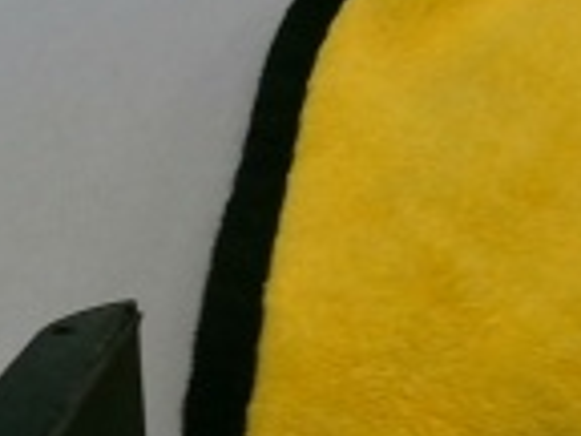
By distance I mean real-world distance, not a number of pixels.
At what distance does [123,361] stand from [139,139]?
0.344ft

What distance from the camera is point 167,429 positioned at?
0.482ft

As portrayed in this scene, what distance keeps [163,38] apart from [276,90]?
0.046 m

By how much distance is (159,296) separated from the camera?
0.164 metres

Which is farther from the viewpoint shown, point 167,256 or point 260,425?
point 167,256

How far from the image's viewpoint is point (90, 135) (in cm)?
19.2

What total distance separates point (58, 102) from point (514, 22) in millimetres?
99

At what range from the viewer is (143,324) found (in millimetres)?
160

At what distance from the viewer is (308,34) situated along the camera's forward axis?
18.4cm

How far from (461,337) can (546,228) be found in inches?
1.03

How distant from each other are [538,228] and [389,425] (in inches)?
1.73

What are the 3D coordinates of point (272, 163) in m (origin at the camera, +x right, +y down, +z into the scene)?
(-0.003, -0.010, 0.161)

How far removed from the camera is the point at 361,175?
0.508 feet

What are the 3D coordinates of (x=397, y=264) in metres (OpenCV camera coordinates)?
(0.017, 0.008, 0.141)

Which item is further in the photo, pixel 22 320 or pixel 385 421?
pixel 22 320

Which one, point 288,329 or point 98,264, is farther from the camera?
point 98,264

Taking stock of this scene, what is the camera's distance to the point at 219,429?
0.126 metres

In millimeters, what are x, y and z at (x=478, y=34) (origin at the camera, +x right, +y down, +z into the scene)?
(37, -35, 174)

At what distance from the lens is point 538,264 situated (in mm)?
139

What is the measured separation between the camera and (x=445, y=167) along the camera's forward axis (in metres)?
0.154

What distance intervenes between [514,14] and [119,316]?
113 millimetres

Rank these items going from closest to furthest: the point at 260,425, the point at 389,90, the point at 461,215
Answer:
the point at 260,425 < the point at 461,215 < the point at 389,90

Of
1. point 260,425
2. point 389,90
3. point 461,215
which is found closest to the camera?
point 260,425
